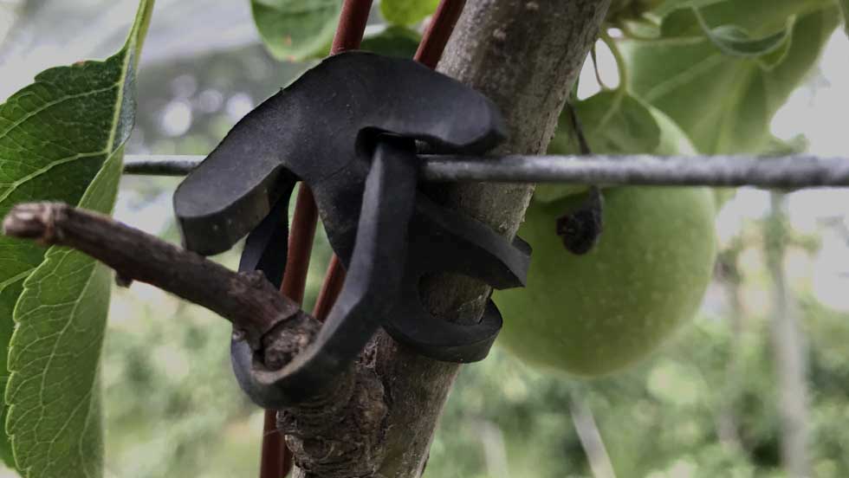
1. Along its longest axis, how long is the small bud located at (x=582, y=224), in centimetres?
Around 1.5 centimetres.
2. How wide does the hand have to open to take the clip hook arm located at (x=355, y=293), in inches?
Around 0.3 inches.
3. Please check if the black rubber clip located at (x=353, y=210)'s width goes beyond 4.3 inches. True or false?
False.
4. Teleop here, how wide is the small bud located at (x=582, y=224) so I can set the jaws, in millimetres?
Around 9 millimetres.
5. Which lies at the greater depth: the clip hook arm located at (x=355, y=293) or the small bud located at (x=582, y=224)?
The small bud.
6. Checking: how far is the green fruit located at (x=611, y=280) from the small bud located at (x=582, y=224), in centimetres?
Around 4.0 centimetres.
